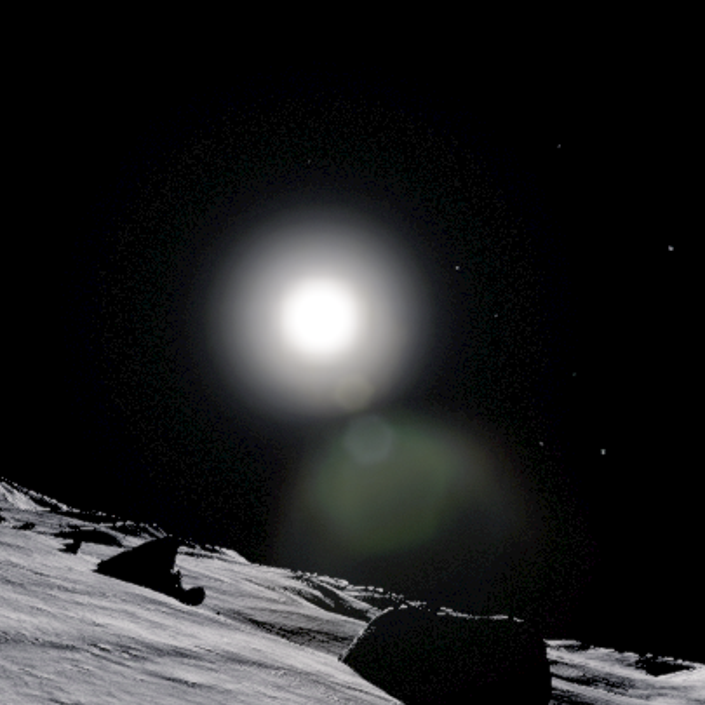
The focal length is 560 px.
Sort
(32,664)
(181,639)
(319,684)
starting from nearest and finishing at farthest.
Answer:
(32,664) → (319,684) → (181,639)

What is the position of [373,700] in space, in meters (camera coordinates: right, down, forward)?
(0.83, 14.19, 20.82)

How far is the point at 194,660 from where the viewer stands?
1872 centimetres

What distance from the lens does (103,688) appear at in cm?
1236

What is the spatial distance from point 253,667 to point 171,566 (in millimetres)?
52592

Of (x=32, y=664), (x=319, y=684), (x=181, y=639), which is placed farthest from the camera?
(x=181, y=639)

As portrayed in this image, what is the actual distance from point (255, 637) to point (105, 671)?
17592mm

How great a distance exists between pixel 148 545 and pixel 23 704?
63.7 metres

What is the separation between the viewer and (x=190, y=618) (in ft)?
102

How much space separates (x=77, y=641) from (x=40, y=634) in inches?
44.0

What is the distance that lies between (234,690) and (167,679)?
1982 millimetres

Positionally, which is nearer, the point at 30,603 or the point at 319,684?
the point at 319,684

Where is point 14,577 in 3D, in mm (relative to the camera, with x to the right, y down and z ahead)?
(-19039, 13004, 30337)

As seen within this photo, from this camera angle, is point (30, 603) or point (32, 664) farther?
point (30, 603)

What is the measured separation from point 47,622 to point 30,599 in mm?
5437

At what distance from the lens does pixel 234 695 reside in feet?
48.8

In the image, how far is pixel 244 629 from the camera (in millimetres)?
33059

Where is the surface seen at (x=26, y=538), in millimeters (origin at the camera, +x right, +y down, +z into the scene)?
(-38928, 23039, 64887)

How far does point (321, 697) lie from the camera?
1787 centimetres

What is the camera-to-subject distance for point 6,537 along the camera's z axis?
60.1m

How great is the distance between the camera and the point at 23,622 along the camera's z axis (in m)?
18.4

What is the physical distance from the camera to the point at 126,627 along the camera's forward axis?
73.5 feet
